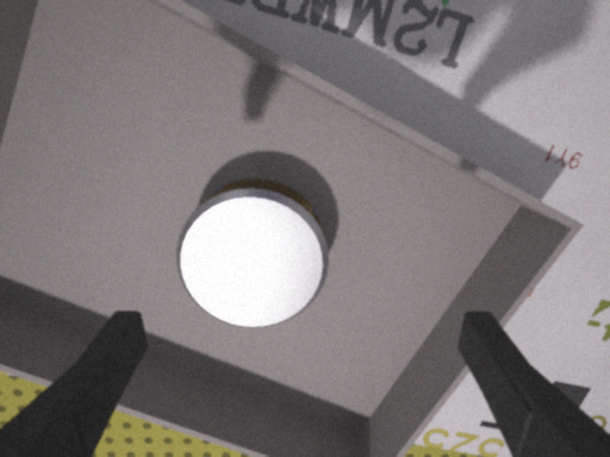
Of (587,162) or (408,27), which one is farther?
(587,162)

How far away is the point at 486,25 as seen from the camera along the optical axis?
207mm

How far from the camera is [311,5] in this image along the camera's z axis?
0.659 ft

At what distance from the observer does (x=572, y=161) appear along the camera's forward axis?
0.234 meters

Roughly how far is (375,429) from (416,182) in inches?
7.16

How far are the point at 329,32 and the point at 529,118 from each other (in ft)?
0.421

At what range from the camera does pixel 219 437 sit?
0.235 meters

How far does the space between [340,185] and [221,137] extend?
76mm

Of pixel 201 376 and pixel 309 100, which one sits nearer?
pixel 309 100

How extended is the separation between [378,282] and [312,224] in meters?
0.078

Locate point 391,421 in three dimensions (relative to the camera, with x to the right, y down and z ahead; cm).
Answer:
(6.0, 13.5, 26.4)

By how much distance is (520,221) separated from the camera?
233 millimetres

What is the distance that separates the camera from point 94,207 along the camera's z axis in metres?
0.229

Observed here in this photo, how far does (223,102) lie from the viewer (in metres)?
0.212

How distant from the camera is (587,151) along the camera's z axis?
9.14 inches

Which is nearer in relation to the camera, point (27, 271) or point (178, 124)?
point (178, 124)

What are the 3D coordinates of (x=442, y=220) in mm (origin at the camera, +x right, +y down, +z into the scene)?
(88, -5, 240)
